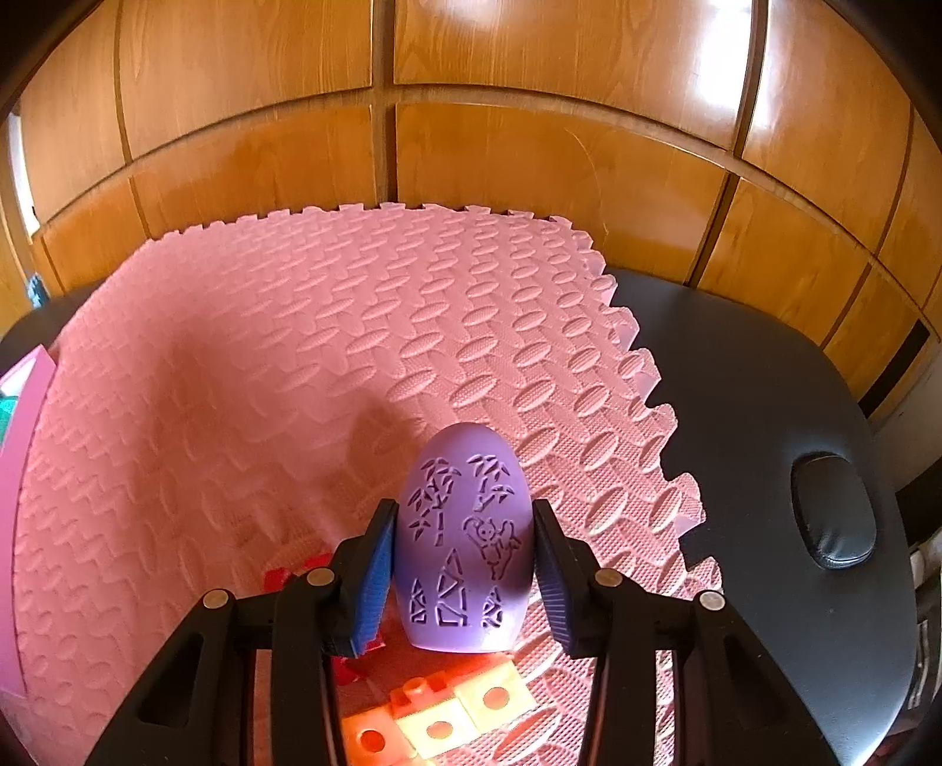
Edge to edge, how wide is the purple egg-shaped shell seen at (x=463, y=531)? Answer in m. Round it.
0.04
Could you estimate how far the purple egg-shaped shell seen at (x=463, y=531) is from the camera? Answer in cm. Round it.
10
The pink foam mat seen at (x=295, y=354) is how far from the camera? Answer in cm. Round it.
19
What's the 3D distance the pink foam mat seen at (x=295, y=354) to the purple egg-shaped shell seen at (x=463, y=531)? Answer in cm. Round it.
15
